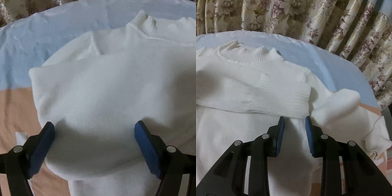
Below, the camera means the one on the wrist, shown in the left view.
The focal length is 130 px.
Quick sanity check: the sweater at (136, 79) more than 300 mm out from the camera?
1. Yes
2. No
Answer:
2
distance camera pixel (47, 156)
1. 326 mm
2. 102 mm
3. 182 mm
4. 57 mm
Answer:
2
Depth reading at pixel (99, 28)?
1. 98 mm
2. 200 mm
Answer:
2
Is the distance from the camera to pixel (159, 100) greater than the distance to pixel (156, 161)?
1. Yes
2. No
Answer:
1
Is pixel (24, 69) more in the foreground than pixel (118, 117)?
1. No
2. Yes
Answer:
1
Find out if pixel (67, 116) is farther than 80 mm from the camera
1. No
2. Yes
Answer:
2
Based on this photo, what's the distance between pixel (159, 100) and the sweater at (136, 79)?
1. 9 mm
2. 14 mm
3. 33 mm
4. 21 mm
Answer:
3
